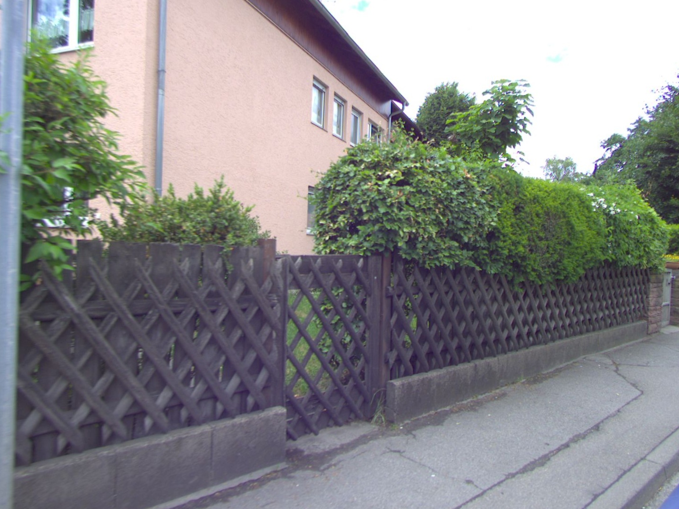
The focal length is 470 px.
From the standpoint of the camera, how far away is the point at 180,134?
282 inches

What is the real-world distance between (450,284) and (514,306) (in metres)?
1.12

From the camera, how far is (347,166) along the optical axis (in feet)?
12.7

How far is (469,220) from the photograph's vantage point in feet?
13.1

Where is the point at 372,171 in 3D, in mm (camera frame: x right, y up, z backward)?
(267, 651, -3789)

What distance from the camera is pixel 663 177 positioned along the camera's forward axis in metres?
11.3

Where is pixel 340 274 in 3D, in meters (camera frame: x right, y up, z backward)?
(0.01, -0.14, -3.33)

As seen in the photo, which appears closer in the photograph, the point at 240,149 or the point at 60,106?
the point at 60,106

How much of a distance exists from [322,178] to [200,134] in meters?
4.37

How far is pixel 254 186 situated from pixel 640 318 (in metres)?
6.93

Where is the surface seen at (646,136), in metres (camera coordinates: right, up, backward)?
(7.66, 2.85, -11.93)

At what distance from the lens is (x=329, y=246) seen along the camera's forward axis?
12.8 feet

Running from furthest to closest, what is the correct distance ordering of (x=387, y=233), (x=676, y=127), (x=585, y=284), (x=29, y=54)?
(x=676, y=127) > (x=585, y=284) > (x=387, y=233) > (x=29, y=54)

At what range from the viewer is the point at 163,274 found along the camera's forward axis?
242 cm

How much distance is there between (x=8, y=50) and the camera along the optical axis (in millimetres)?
1814

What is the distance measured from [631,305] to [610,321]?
0.74 meters

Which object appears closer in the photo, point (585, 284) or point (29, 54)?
point (29, 54)

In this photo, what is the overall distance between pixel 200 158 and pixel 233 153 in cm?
92

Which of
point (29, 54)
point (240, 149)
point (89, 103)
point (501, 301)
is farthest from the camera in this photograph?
point (240, 149)

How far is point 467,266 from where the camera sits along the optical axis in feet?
14.0

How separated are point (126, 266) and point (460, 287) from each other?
2.92 metres

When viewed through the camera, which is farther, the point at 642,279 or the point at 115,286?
the point at 642,279

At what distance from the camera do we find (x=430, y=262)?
12.4 ft
